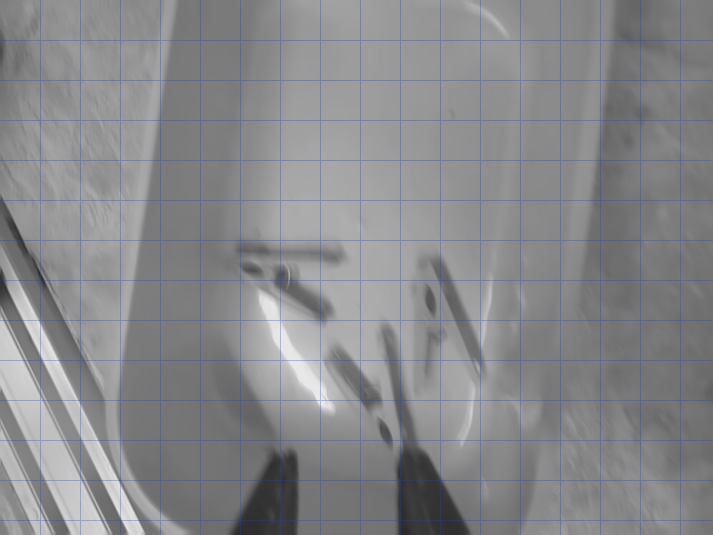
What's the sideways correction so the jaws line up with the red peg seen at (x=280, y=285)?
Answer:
I'd say 3.5cm to the left.
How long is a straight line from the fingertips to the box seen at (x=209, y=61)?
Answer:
Estimated at 18.6cm.
